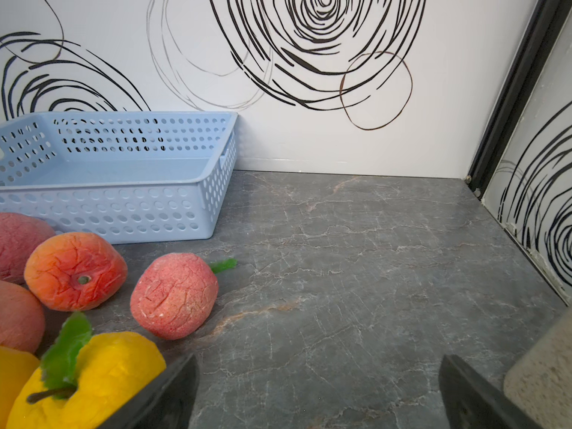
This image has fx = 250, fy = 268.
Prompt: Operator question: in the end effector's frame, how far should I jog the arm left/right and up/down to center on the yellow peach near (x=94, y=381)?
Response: Left by 0.126 metres / down by 0.049 metres

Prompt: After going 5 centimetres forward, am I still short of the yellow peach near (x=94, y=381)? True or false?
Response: False

